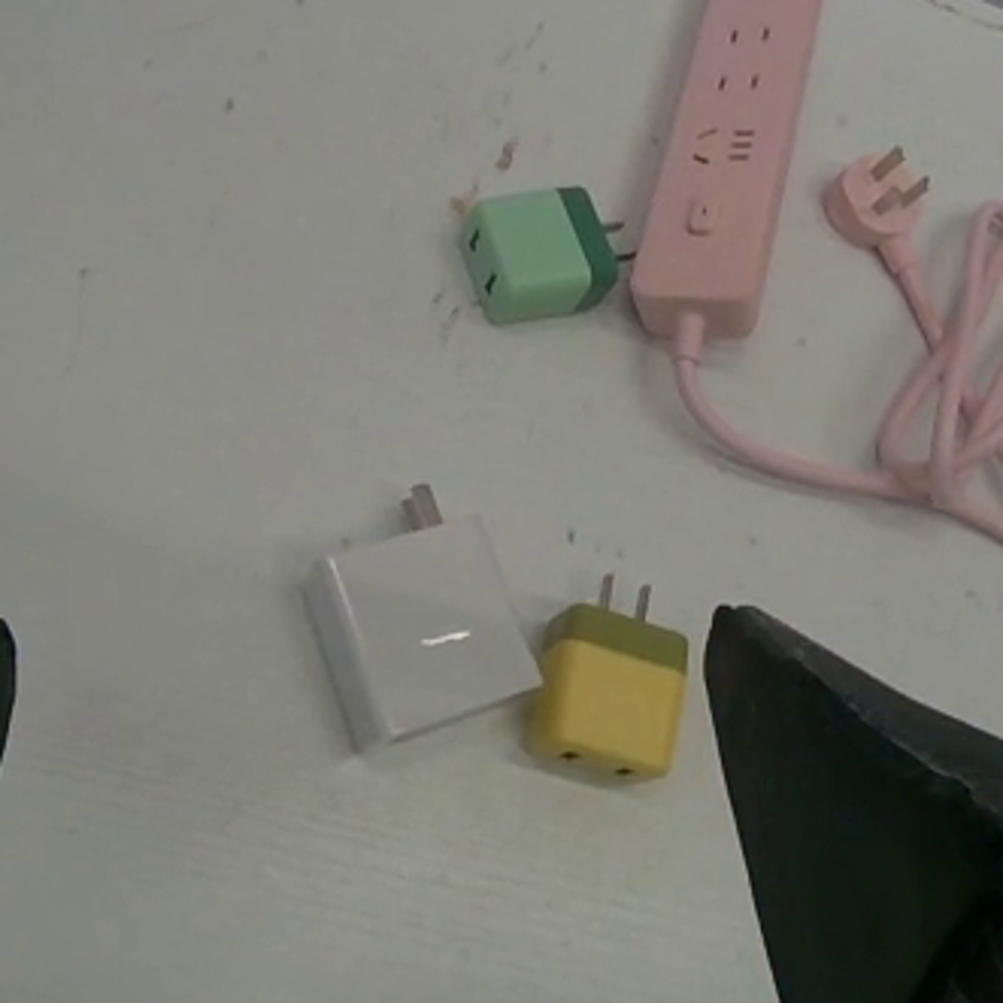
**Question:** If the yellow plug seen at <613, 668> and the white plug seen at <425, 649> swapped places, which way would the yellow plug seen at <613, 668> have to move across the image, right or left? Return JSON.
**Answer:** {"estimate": "left"}

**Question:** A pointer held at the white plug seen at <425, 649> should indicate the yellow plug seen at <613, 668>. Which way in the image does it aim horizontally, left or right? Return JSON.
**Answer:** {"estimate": "right"}

